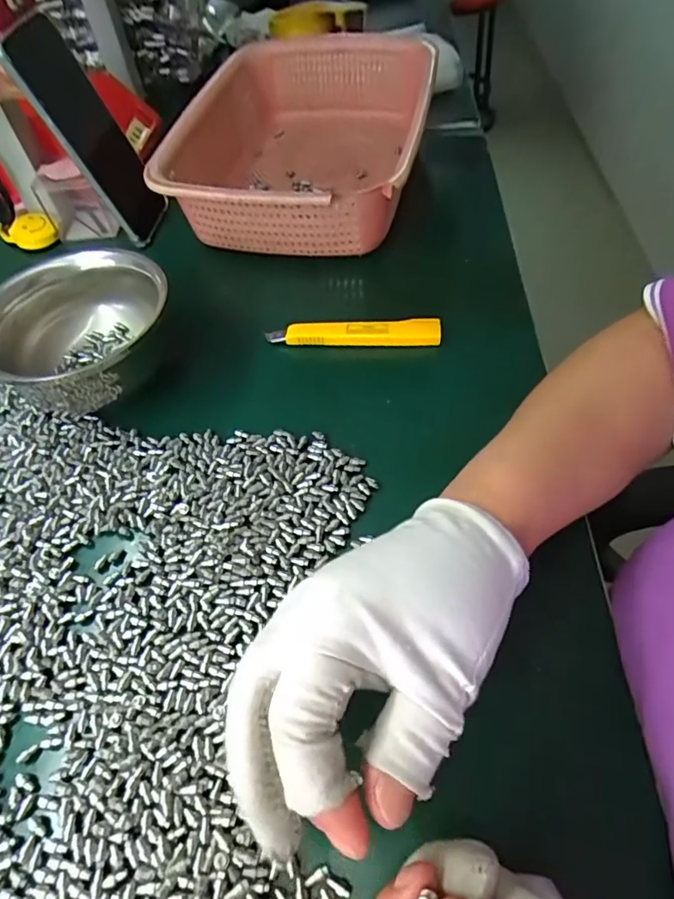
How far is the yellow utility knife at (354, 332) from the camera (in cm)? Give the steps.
Edge pixels: (265, 334), (441, 334)
True span parallel to the image plane: about 13.0 cm
Span in the image = 441 - 265 = 176 px
Focal length: about 520 px
Distance = focal length * true span / span in the image = 520 * 13.0 / 176 = 38.4 cm
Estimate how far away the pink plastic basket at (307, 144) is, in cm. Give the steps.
Edge pixels: (149, 160), (416, 158)
True span parallel to the image plane: about 25.4 cm
Span in the image = sqrt((416 - 149)^2 + (160 - 158)^2) = 267 px
Distance = focal length * true span / span in the image = 520 * 25.4 / 267 = 49.5 cm
